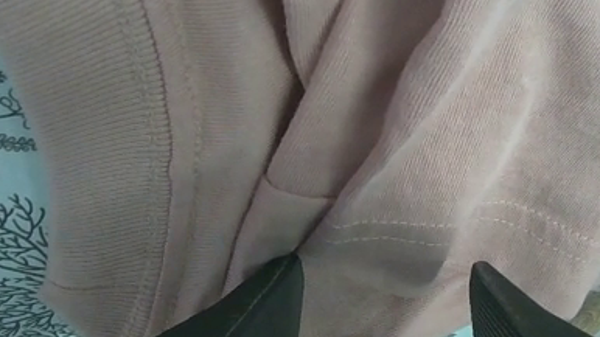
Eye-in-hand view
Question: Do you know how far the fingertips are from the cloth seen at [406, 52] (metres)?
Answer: about 0.056 metres

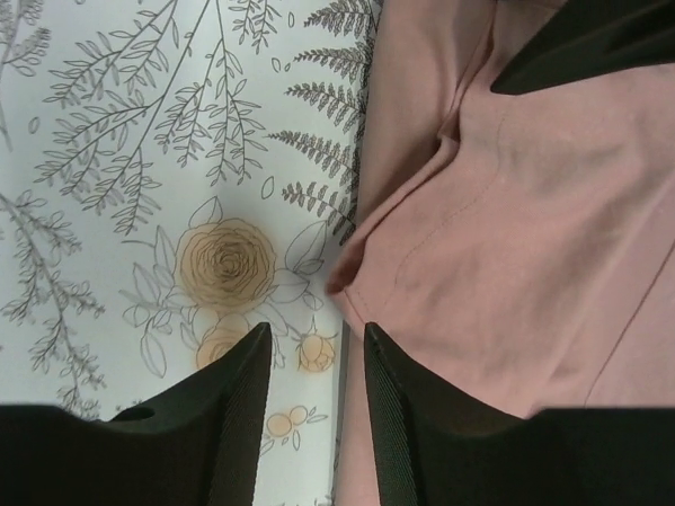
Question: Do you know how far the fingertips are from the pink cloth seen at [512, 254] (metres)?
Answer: about 0.100 metres

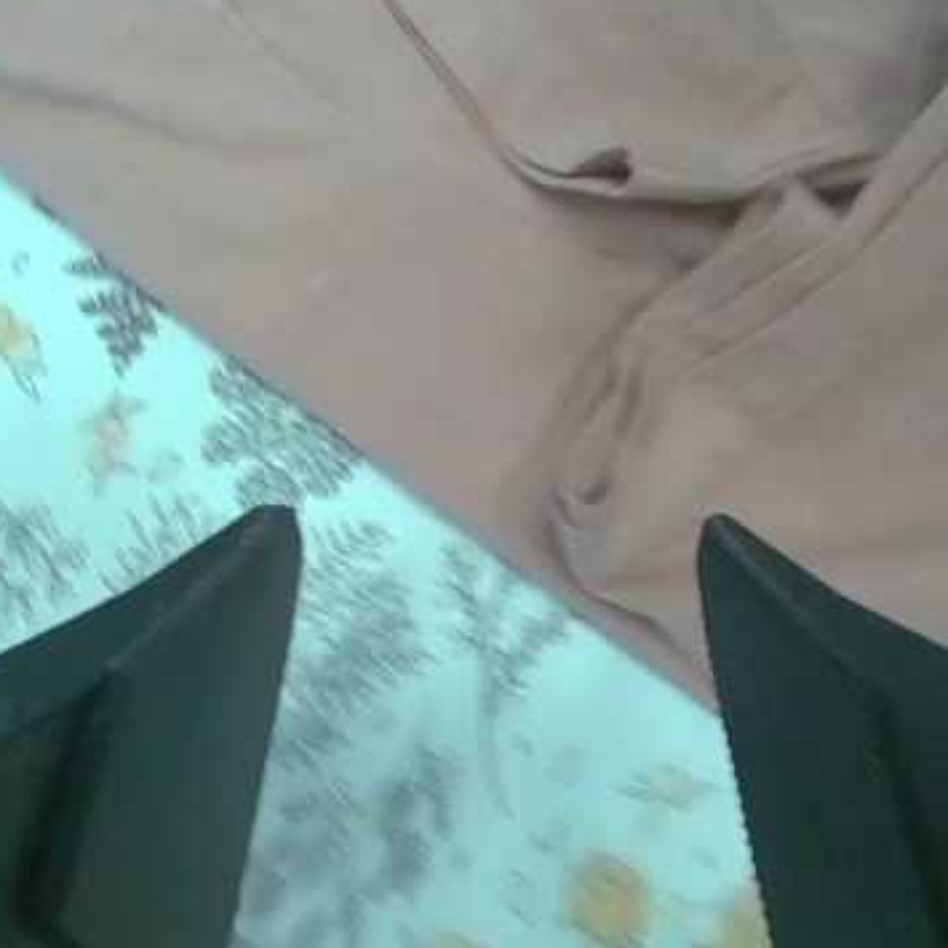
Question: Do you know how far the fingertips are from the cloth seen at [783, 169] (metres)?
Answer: about 0.162 metres

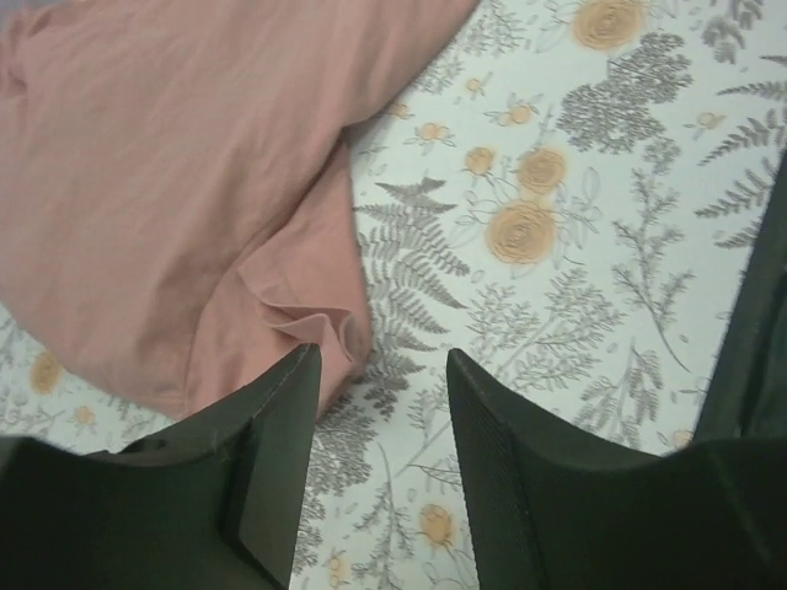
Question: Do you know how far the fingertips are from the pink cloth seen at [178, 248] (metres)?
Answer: about 0.242 metres

